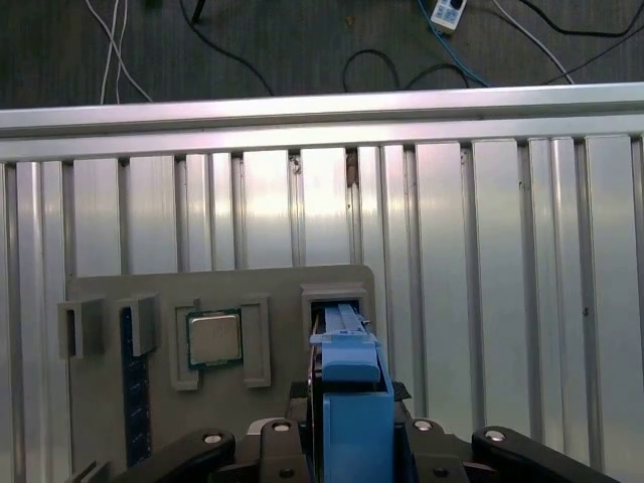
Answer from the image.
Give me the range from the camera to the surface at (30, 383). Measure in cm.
about 27.6 cm
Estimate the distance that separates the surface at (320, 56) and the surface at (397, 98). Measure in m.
about 0.945 m
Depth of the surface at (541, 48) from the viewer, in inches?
about 44.3 in
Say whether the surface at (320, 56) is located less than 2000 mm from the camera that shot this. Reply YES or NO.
YES
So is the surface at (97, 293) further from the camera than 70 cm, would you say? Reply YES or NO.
NO
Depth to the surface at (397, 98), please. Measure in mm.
about 278 mm
